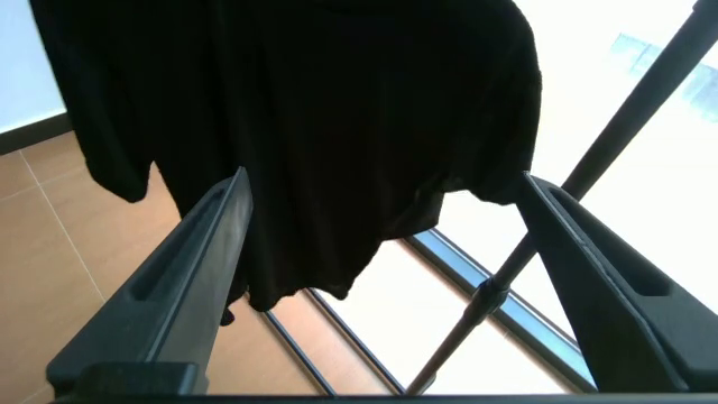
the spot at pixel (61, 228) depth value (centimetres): 126
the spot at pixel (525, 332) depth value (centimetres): 120
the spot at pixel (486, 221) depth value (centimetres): 138
